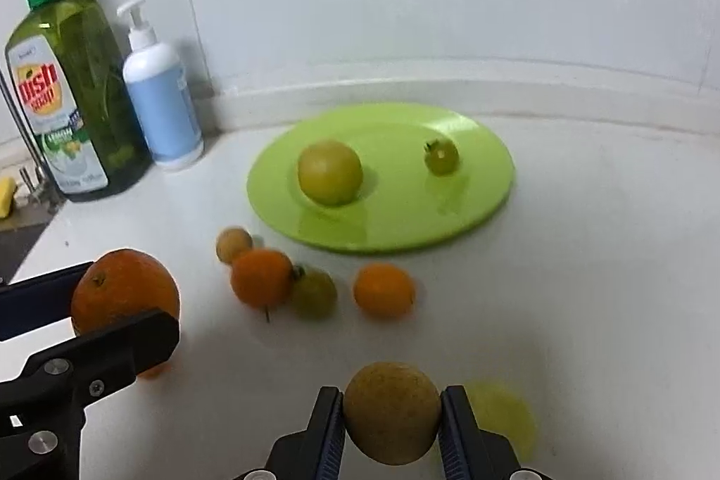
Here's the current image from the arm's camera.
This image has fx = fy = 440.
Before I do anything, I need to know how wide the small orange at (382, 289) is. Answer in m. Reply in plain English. Edge to edge, the small orange at (382, 289) spans 0.038 metres.
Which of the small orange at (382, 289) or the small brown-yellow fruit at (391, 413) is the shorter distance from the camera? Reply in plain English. Comparing the small orange at (382, 289) with the small brown-yellow fruit at (391, 413), the nearer to the camera is the small brown-yellow fruit.
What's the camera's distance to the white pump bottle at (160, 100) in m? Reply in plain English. The white pump bottle at (160, 100) has a depth from the camera of 0.353 metres.
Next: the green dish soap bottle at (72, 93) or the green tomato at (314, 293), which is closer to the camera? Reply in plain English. Looking at the green dish soap bottle at (72, 93) and the green tomato at (314, 293), what sits nearer the lens is the green tomato.
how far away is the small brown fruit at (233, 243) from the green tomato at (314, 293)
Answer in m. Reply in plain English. The distance from the green tomato at (314, 293) to the small brown fruit at (233, 243) is 0.085 metres.
